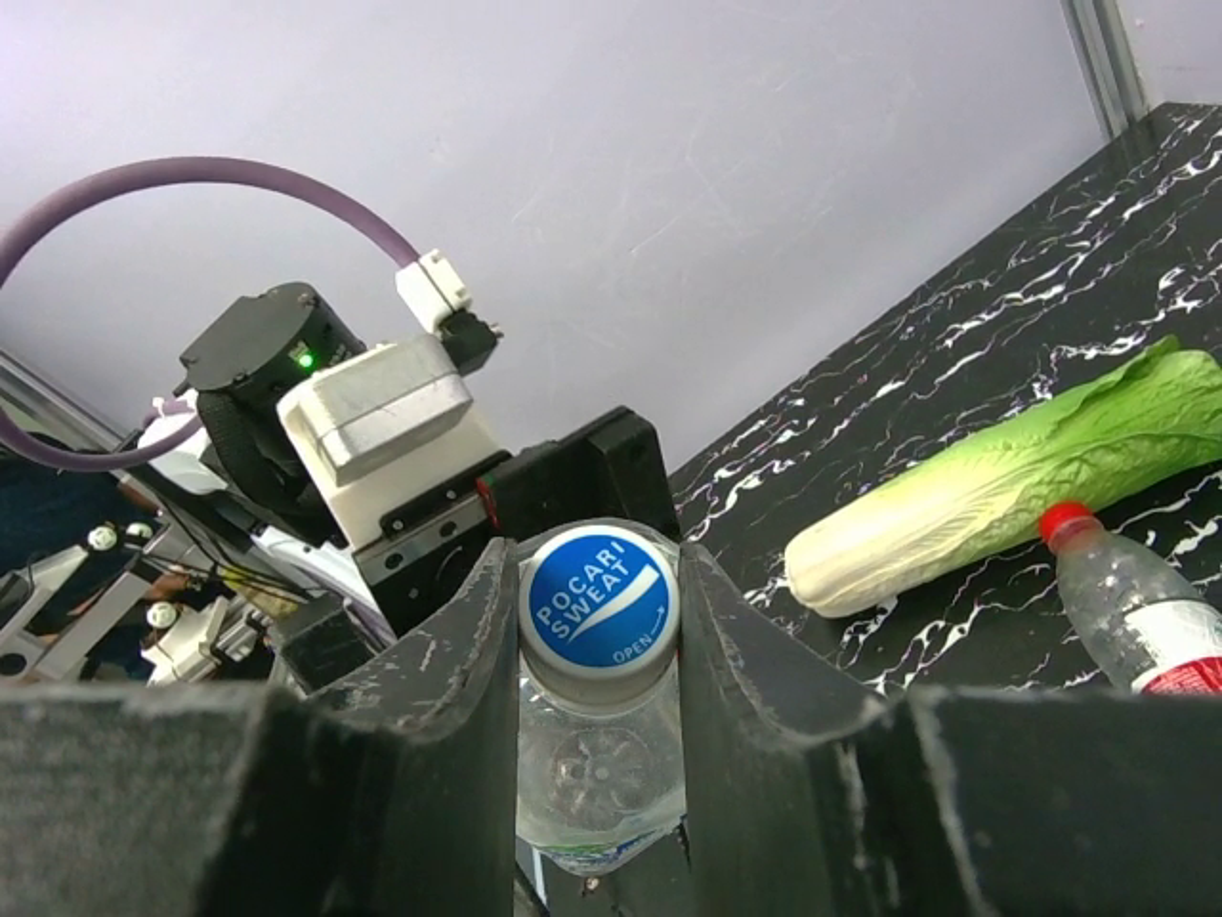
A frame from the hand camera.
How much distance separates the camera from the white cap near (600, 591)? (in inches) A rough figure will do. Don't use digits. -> Five inches.
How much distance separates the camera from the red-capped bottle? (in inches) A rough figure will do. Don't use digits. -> Fifteen inches.
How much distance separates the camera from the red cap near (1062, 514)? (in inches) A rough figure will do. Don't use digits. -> Eighteen inches.
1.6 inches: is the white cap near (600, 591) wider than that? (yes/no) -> No.
